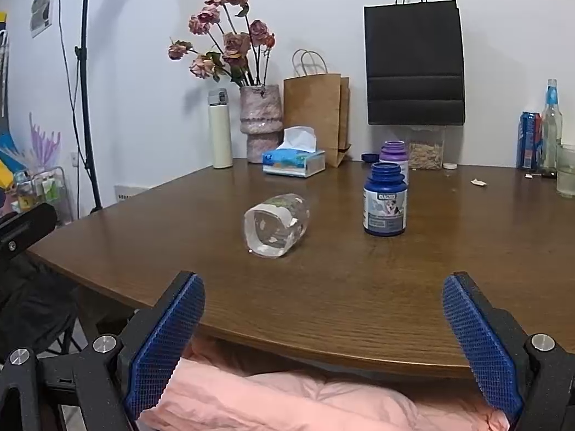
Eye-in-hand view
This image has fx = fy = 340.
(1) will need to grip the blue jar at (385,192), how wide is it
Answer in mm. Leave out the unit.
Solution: 61
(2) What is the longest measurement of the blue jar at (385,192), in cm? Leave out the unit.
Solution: 10.5
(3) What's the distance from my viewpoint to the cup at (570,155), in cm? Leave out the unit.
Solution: 57.0
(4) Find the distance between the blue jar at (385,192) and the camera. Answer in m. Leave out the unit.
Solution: 0.456
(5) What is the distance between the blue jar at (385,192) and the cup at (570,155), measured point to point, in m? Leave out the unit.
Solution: 0.459
